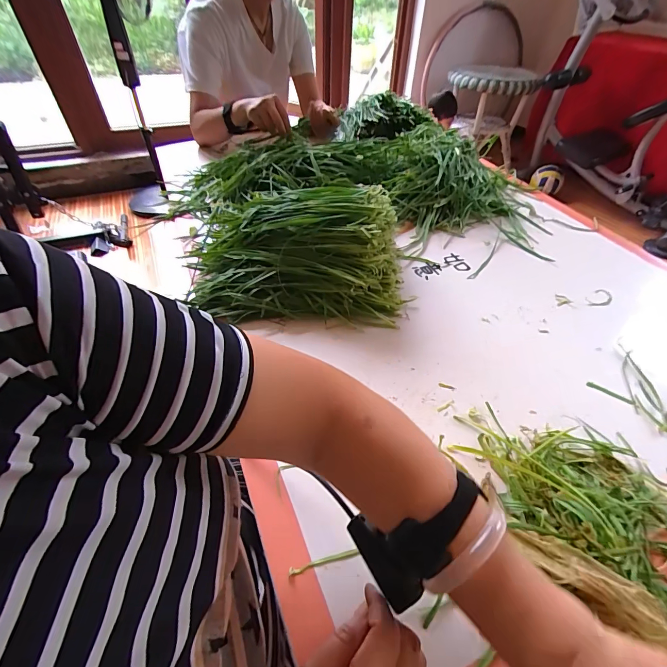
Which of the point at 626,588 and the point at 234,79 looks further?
the point at 234,79

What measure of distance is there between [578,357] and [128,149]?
268.7 cm

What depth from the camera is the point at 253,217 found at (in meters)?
0.538

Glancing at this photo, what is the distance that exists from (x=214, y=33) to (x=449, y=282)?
2.975 ft

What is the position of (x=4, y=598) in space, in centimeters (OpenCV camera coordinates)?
(-12.6, 10.1, 13.5)

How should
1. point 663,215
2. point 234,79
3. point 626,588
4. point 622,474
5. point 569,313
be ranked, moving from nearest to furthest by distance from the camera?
point 626,588 → point 622,474 → point 569,313 → point 234,79 → point 663,215

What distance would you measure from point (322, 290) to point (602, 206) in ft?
8.444

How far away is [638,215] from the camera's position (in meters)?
2.140

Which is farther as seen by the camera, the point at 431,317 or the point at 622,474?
the point at 431,317

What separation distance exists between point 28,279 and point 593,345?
603mm

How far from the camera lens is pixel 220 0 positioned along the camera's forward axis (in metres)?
0.856

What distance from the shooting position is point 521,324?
20.47 inches

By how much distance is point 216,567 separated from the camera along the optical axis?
22.1cm

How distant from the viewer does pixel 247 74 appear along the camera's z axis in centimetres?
102.1

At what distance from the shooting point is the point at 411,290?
55.8cm

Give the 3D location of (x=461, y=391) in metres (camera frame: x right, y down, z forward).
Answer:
(0.158, 0.071, 0.433)

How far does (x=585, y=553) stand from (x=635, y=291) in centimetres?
47.4

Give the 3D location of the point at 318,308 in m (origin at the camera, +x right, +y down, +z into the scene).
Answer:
(-0.021, -0.035, 0.496)

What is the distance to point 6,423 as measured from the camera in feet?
0.454

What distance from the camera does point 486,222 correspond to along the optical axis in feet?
2.373

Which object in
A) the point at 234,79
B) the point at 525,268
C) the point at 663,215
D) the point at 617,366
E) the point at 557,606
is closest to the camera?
the point at 557,606

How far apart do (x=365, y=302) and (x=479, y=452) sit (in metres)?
0.240

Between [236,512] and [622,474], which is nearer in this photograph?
[236,512]
